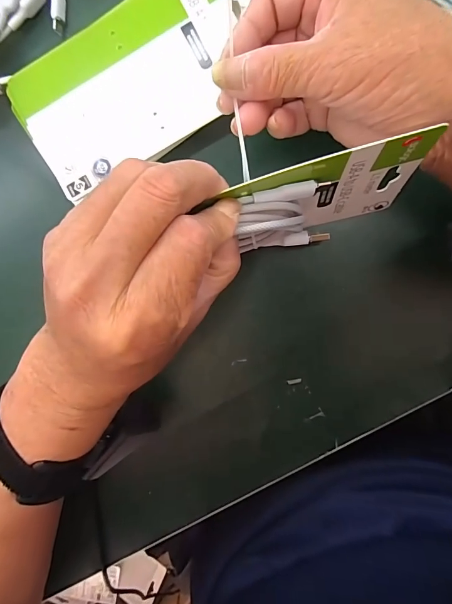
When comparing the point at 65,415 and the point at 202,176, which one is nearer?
the point at 202,176

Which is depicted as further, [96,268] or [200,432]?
[200,432]

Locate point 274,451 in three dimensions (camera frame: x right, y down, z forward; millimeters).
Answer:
(35, 110, 282)

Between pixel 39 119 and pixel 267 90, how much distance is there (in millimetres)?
171

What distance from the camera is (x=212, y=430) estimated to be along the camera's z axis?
28.5 cm

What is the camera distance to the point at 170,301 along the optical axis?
0.141 meters

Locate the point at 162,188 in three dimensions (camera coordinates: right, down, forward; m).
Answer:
(-0.024, -0.043, 0.137)

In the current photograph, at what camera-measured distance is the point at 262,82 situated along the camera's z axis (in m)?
0.182

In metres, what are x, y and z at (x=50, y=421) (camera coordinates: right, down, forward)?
(-0.093, 0.063, 0.199)

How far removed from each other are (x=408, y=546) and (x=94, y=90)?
359mm

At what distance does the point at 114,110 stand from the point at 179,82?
0.050 meters

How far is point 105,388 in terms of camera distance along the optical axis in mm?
186

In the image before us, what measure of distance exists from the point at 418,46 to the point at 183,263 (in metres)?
0.137

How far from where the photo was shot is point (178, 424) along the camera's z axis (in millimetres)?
282

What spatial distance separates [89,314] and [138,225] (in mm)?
38

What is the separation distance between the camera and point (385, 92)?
162mm

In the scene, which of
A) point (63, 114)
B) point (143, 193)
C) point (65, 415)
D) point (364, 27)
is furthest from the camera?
point (63, 114)

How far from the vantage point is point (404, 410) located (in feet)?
0.875

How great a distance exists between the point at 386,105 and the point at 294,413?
208mm

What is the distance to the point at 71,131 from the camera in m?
0.256

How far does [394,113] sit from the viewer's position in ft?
0.551

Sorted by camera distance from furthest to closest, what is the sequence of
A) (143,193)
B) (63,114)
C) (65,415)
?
(63,114) → (65,415) → (143,193)

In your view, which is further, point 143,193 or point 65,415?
point 65,415
